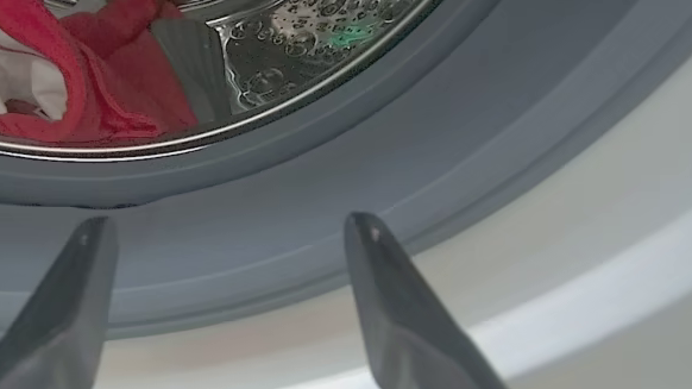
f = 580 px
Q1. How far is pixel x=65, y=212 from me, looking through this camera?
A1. About 0.172 m

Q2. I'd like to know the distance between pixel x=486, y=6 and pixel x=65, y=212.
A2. About 0.142 m

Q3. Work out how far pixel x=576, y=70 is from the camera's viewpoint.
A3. About 0.155 m

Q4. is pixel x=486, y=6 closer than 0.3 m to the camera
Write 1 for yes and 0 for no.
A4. 1

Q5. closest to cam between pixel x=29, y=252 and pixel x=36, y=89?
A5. Pixel x=29, y=252

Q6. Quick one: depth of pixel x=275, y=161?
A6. About 0.200 m

